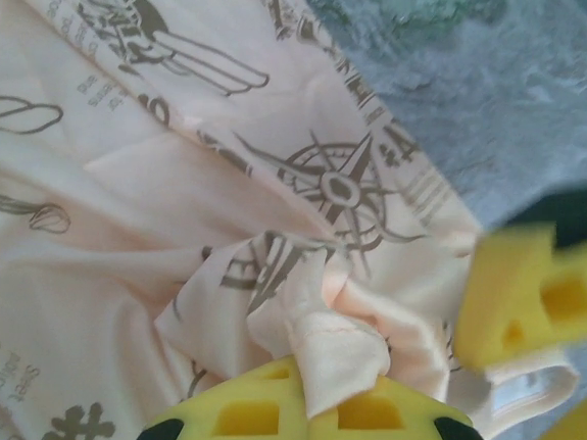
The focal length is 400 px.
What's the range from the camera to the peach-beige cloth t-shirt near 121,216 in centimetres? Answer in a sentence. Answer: It's roughly 16.3 cm from the lens.
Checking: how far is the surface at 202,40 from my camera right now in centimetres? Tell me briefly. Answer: Close to 24.0 cm.
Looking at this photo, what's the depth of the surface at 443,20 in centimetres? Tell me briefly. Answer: Maybe 35.6 cm.
